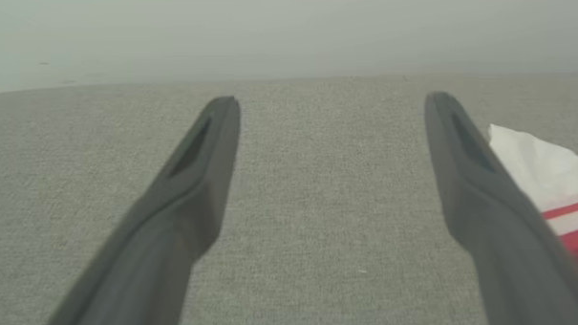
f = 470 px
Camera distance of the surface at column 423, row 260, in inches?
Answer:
10.2 inches
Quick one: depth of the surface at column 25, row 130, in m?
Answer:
0.402 metres
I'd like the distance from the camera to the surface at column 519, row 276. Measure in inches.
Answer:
2.5 inches
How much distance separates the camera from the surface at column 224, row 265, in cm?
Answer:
27.1 centimetres
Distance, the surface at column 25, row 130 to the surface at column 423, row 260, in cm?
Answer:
32.6 centimetres
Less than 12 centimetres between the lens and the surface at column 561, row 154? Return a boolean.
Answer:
false
